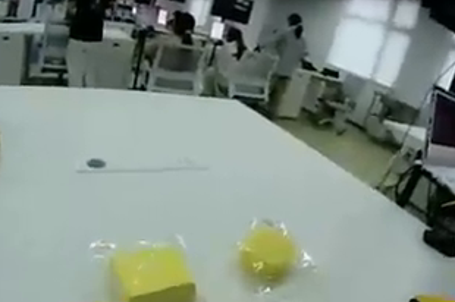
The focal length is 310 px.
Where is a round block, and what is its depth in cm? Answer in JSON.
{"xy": [267, 249], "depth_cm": 42.4}
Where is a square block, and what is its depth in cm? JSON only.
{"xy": [151, 282], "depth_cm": 30.5}
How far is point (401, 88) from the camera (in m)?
4.681
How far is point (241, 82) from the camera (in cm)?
327.4
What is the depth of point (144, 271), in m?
0.315
